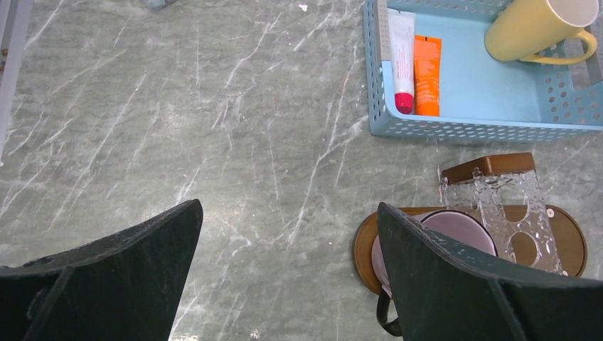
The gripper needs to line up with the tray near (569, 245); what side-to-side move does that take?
Right by 34.5 centimetres.
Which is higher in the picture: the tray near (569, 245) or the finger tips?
The finger tips.
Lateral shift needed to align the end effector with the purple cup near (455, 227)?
Right by 14.6 centimetres.
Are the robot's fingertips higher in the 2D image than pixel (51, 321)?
Yes.
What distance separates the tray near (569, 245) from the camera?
38.3 centimetres.
